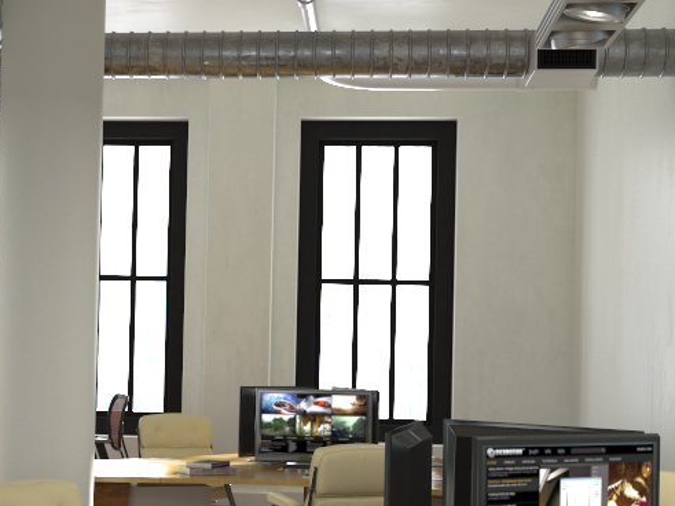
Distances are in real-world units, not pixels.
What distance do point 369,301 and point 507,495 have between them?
16.3 meters

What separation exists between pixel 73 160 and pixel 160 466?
9.76 ft

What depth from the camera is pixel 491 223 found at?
12.5 metres

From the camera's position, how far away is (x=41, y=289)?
5.82m

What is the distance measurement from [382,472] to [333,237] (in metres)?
13.1

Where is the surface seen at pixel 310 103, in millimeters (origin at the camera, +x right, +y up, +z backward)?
(-297, 1516, -12601)

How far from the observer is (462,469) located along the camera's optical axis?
4.68 meters

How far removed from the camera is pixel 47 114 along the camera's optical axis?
5897mm

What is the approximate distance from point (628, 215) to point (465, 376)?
3.02 meters

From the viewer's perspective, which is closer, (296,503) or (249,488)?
(296,503)

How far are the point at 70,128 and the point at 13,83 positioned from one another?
1.21 ft

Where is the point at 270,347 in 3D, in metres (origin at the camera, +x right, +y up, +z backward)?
(-0.69, -0.95, -12.23)

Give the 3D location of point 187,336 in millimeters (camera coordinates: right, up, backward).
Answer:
(-1545, -855, -12422)

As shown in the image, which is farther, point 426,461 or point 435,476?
point 435,476

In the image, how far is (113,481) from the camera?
747 cm

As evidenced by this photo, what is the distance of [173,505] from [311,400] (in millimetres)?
1219

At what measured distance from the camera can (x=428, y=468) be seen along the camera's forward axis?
4493 mm

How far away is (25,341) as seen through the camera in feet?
19.0

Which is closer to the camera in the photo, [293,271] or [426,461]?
[426,461]

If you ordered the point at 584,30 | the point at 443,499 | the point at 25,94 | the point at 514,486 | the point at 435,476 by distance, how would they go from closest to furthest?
the point at 514,486 → the point at 443,499 → the point at 584,30 → the point at 25,94 → the point at 435,476

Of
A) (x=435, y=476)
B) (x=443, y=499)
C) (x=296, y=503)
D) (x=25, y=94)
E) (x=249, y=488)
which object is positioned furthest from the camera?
(x=249, y=488)

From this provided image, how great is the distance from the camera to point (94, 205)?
19.8 feet

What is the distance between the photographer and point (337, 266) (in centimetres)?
2003
